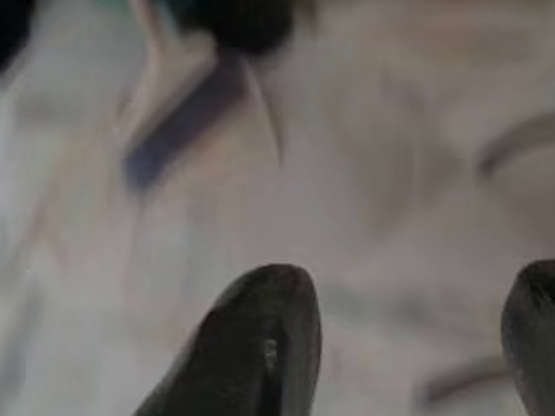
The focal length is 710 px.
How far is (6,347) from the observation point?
3.549ft

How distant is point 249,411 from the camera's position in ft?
0.205

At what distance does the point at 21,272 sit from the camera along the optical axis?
119.3 cm

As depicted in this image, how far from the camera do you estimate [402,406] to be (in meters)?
0.843
